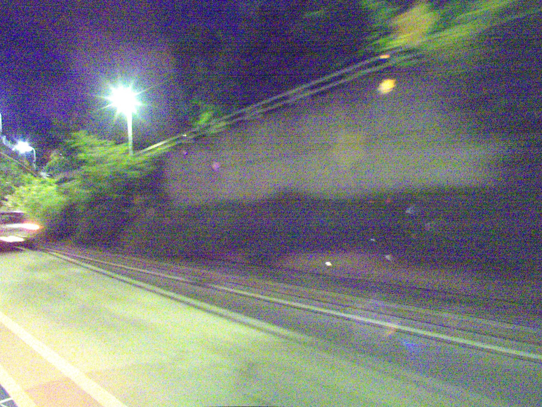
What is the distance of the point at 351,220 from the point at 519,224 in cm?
227

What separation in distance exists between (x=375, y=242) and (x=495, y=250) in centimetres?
160

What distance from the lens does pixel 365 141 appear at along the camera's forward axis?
6921 millimetres

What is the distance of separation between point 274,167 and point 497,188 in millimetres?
4506

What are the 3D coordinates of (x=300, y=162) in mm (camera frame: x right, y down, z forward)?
(682, -930, 7912)

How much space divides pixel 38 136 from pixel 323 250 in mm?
75368

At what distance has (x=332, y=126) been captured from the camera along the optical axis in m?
7.41

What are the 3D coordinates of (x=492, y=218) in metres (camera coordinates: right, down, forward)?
(2.92, 0.20, 4.70)

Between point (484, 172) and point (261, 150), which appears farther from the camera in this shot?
point (261, 150)

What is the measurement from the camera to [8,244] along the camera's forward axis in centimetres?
977

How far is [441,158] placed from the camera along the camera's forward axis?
20.0 feet

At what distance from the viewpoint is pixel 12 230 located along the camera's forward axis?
991cm

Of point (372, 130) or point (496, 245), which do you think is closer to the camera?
point (496, 245)

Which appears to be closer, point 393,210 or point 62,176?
point 393,210

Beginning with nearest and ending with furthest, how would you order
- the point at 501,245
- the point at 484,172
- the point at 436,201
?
the point at 501,245, the point at 436,201, the point at 484,172

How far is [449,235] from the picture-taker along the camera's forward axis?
16.3 feet

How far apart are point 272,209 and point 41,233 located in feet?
27.4

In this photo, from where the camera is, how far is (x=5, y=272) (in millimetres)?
7807

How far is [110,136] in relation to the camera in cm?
3641

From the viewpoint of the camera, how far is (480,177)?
5741mm

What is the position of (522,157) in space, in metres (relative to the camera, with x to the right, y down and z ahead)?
(3.49, -0.62, 4.99)

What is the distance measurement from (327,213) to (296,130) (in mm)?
2530

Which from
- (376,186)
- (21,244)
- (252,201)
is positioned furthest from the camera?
(21,244)
